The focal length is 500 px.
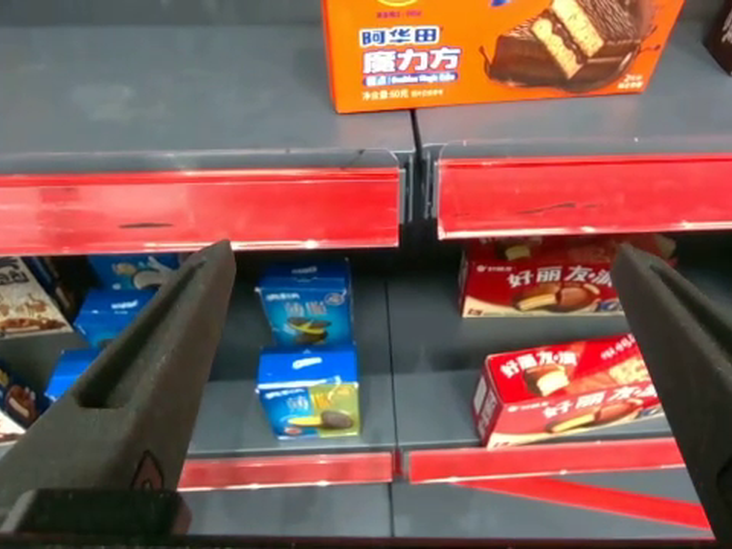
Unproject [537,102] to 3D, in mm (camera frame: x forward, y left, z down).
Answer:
(266, -94, -94)

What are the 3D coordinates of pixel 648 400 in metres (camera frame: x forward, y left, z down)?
(0.515, -0.303, 0.135)

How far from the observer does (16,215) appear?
25.5cm

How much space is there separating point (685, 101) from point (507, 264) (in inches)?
12.94

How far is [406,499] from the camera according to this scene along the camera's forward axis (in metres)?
0.66

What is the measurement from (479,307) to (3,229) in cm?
51.3

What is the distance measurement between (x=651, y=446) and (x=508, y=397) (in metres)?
0.21

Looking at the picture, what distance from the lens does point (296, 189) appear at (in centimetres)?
24.8

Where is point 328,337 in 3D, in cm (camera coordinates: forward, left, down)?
(59.4, 4.3, 7.5)

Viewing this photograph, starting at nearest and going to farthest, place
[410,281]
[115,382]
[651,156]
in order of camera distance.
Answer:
[115,382] < [651,156] < [410,281]

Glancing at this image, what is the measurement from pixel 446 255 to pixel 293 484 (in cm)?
36.0

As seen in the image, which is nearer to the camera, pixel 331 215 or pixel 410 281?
pixel 331 215

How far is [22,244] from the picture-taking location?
10.36 inches

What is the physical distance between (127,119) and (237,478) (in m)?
0.44

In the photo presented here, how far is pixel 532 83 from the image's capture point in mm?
260

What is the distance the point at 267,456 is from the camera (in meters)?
0.56

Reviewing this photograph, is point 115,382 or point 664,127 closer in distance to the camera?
point 115,382

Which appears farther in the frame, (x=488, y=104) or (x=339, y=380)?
(x=339, y=380)

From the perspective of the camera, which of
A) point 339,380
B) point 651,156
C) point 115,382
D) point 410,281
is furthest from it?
point 410,281

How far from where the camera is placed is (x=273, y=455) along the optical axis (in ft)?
1.85

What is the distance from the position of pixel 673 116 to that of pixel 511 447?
406mm

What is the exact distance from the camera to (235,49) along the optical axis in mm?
314

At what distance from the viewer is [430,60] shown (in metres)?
0.25
